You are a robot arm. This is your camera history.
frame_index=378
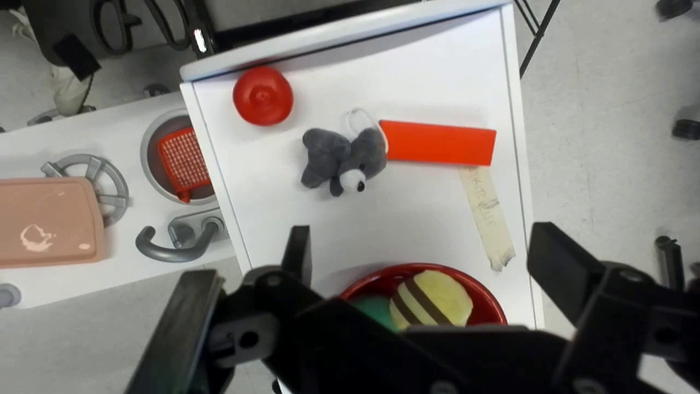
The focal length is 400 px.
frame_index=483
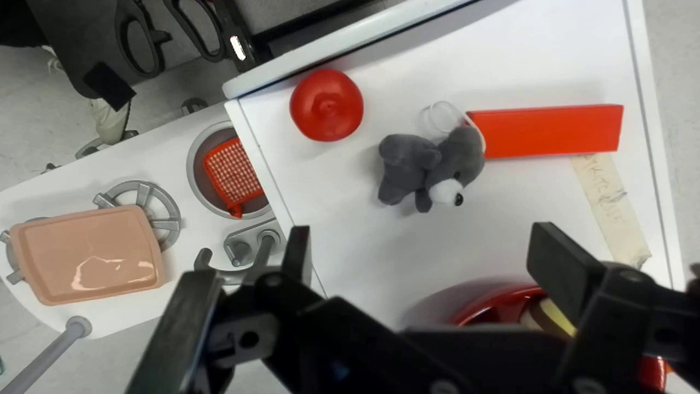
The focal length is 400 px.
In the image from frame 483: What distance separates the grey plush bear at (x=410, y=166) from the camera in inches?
I'd estimate 9.3 inches.
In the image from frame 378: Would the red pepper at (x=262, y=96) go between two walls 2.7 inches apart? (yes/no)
yes
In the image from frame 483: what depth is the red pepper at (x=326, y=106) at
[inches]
About 8.3 inches from the camera.
